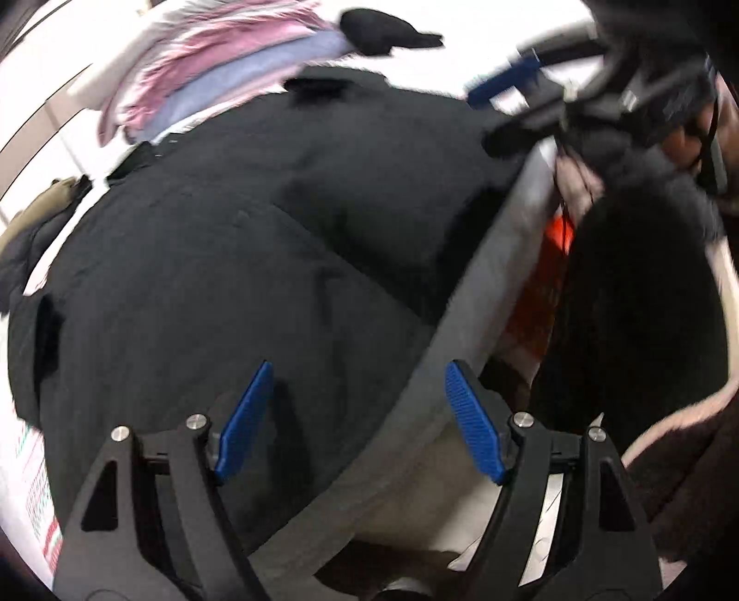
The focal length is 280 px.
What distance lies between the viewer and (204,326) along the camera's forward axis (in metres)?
0.191

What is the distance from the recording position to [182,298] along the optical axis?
0.694 ft

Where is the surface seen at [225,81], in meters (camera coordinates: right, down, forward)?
(-0.422, -0.650, 0.609)

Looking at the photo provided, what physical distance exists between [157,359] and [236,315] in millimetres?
83

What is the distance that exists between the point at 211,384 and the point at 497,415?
6.57 inches

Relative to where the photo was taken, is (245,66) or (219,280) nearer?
(219,280)

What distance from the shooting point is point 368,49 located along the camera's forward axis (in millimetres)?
688

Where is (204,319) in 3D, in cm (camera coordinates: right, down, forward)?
(-12.2, 2.1, 19.5)

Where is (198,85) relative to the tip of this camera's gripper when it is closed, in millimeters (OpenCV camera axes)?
(-491, -653, 434)

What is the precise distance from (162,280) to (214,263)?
0.071 metres

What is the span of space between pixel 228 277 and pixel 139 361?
11.2 centimetres

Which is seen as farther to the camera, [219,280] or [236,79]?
[236,79]

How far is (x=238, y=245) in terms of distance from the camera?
224 millimetres

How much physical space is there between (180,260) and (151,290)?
4.5 cm

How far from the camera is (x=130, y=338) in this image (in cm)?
19.5

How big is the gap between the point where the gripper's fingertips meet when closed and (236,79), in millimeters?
941

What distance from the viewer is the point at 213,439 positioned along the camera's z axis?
2.55 inches

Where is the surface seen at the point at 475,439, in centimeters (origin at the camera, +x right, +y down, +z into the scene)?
(3.7, 4.9, 8.0)

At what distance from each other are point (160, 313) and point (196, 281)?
0.048 m

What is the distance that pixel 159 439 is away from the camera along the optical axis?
61 millimetres

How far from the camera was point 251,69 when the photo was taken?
0.633m

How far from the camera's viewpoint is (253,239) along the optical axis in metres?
0.223
